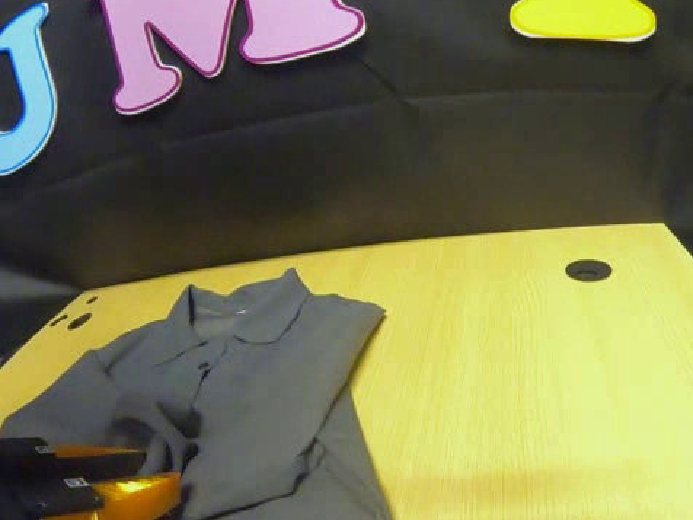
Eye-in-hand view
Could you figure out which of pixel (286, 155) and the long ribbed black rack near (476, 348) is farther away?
The camera can't see the long ribbed black rack from here.
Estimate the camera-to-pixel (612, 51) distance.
17.3 in.
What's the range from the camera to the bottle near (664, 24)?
This image doesn't seem to have a bottle in it.
